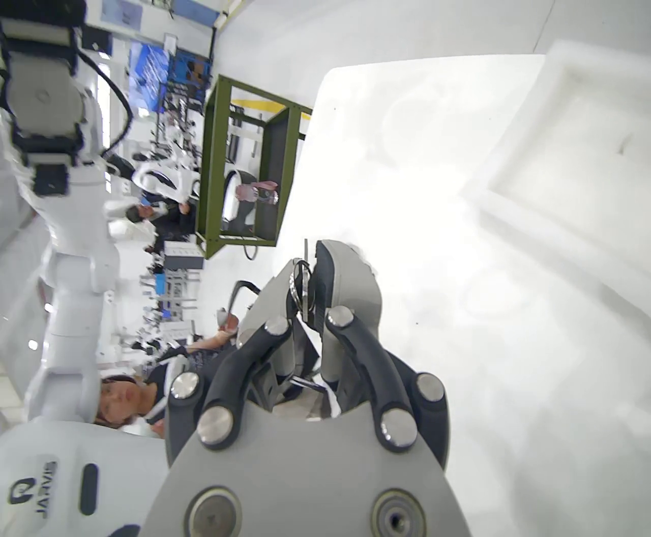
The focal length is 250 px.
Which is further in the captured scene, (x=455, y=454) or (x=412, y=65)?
(x=412, y=65)

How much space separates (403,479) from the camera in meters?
0.051

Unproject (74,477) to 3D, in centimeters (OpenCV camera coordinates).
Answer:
(-33.1, 29.9, 29.1)

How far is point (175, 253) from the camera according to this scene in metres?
4.052

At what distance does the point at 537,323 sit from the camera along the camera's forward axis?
0.237 meters

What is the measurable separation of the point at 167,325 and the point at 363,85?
529.4 centimetres

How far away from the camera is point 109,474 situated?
1.062ft

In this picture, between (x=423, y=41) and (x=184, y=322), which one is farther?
(x=184, y=322)

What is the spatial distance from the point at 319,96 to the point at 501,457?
2.464 ft

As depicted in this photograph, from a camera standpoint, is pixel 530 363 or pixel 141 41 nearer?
pixel 530 363

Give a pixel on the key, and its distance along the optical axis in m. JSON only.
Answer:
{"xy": [304, 285], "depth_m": 0.106}

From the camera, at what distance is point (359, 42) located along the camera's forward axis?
1.383 m

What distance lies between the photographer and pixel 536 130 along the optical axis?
0.708 ft

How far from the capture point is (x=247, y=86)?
91.5 cm

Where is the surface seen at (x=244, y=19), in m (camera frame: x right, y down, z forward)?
(-1.105, -3.733, 3.535)

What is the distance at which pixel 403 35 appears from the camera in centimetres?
112.1

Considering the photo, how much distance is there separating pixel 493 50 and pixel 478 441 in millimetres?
1182

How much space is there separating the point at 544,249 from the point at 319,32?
2.322 m
